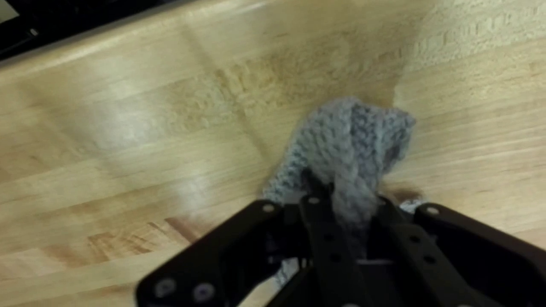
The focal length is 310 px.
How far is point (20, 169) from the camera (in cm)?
17.0
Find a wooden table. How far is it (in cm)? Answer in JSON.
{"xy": [140, 149], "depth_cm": 16.2}
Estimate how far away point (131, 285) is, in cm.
23.3
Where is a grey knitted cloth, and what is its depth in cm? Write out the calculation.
Pixel: (333, 137)
Endpoints: (288, 145), (378, 183)
Apparent size = √((378 - 288)² + (183 - 145)²) = 98 px
Real size ≈ 4.5 cm
Distance = focal length · real size / apparent size = 310 · 4.5 / 98 = 14.2 cm
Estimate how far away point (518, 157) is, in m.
0.167
